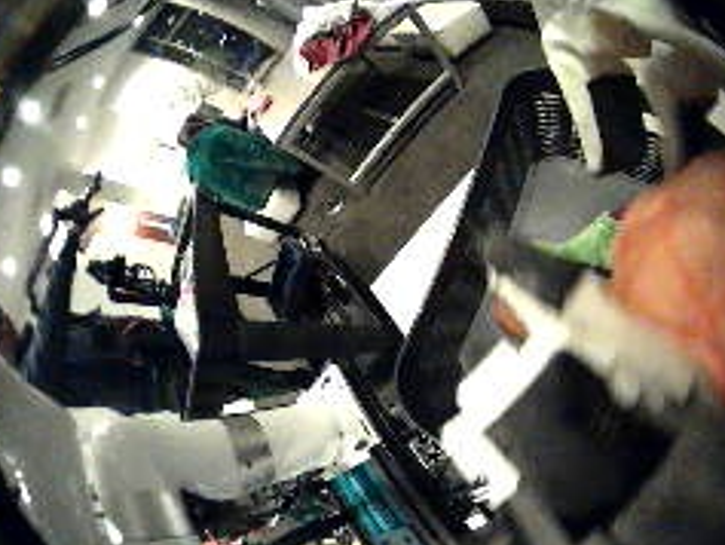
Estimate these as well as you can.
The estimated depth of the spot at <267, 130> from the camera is 46.0 inches.
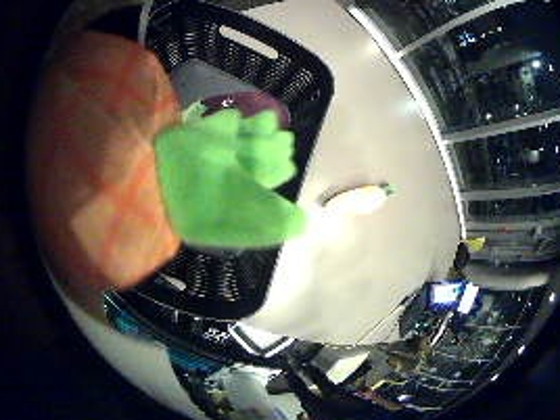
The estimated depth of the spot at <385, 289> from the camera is 18.9 inches.
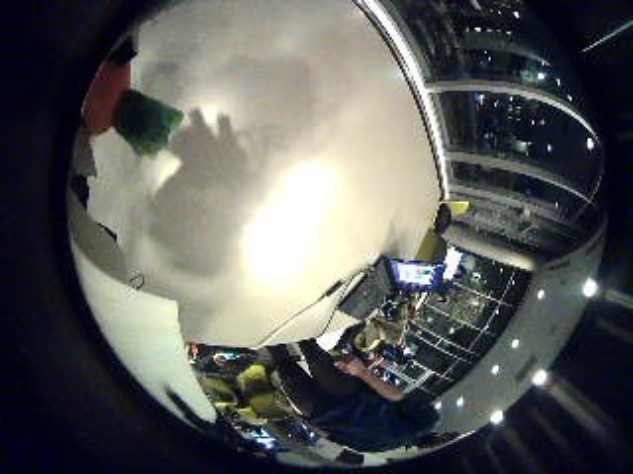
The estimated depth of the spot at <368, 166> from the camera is 14.6 inches.
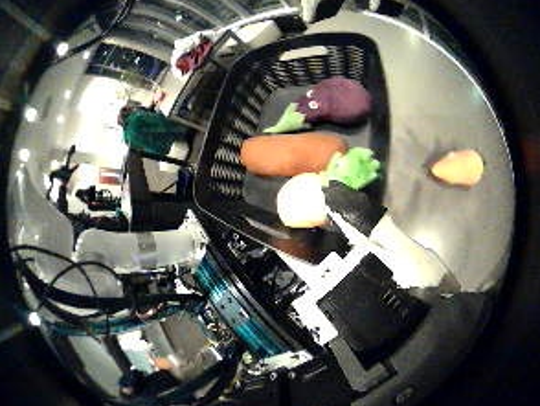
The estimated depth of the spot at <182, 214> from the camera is 21.8 inches.
